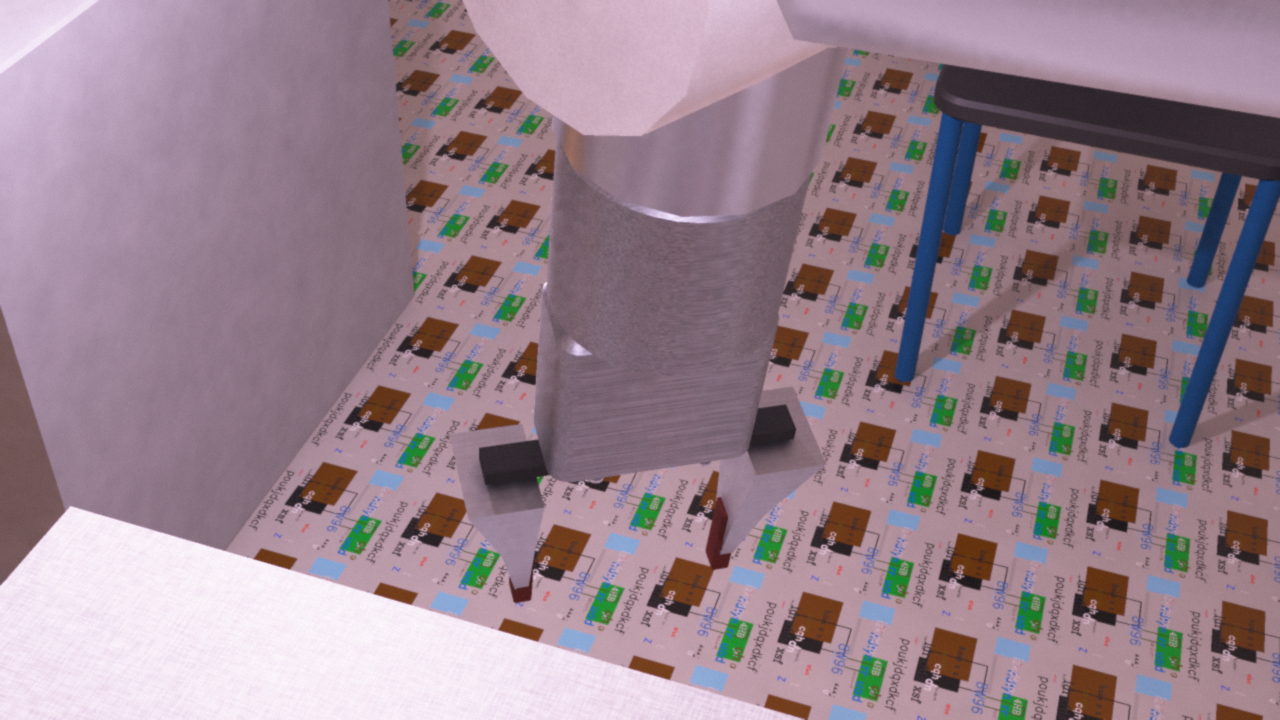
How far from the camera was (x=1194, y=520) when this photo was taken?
194.0 cm

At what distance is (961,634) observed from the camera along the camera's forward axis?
178.6 centimetres

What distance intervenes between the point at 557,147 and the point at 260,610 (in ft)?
2.175

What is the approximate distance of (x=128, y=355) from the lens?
1549 mm

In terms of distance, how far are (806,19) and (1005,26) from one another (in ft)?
0.159

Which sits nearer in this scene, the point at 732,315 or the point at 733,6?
the point at 733,6

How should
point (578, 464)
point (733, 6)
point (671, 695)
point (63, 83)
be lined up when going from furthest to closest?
1. point (63, 83)
2. point (671, 695)
3. point (578, 464)
4. point (733, 6)

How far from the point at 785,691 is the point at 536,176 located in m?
1.094

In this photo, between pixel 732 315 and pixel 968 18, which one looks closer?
pixel 968 18

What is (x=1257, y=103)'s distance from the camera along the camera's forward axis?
0.230 meters

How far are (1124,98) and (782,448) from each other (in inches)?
59.66

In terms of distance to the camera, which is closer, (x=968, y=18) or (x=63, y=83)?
(x=968, y=18)

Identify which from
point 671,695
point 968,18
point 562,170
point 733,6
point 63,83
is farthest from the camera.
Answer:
point 63,83

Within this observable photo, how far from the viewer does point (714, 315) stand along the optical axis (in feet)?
1.243

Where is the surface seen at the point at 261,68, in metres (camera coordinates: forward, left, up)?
(1.672, 0.420, 0.324)

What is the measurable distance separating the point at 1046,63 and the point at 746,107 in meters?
0.087

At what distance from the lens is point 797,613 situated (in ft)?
5.919

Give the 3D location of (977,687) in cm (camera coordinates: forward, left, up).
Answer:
(172.8, -38.7, -37.6)

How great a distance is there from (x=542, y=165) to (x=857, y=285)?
58.6 centimetres

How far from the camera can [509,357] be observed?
2.148m

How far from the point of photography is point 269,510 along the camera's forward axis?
1.909m

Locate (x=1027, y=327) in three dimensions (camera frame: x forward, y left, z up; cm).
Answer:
(223.2, -57.4, 4.8)

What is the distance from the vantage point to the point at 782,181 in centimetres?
35.2
